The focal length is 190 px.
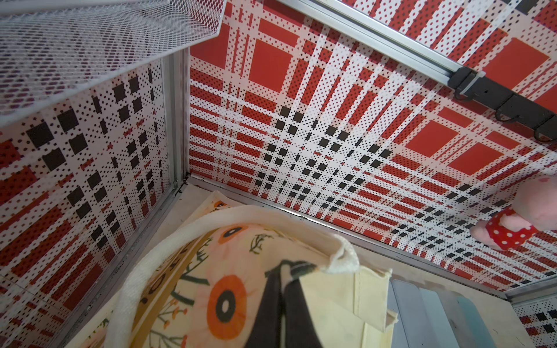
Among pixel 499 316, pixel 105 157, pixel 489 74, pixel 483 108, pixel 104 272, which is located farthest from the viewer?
pixel 499 316

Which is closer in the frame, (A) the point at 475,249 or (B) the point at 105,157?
(B) the point at 105,157

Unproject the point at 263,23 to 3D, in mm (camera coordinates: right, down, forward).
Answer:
(-29, -230, 323)

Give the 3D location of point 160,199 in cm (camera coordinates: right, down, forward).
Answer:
(-32.5, 6.8, 52.6)

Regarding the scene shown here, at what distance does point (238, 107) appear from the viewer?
1.410 feet

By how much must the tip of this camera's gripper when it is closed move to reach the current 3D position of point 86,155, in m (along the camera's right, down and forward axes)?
(-0.267, -0.072, 0.172)

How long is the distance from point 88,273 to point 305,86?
20.25 inches

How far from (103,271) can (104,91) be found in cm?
34.0

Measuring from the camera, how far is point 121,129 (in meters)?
0.315

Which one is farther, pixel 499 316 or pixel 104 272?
pixel 499 316

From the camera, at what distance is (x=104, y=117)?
0.275 m

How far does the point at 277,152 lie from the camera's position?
50.1 cm

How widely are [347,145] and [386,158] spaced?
0.327ft

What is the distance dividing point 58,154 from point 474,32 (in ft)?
1.908

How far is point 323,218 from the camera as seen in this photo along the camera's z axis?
25.92 inches

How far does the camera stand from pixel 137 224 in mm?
465

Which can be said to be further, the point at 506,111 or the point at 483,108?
the point at 483,108

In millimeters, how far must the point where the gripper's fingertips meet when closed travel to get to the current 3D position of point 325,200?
522

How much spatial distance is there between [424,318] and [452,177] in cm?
33.8

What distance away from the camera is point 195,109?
444 mm

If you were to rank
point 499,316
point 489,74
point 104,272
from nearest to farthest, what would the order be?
point 489,74 → point 104,272 → point 499,316

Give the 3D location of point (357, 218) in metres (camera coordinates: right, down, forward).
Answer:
(0.248, 0.141, 0.634)

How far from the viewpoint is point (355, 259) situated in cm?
10.7

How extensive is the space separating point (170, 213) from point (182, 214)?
0.092 ft

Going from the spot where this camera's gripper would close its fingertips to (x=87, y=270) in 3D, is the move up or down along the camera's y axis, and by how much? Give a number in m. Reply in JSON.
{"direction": "down", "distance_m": 0.113}

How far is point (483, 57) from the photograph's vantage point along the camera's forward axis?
30.9 cm

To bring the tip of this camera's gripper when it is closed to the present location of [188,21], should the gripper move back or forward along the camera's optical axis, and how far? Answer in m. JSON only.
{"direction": "forward", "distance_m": 0.165}
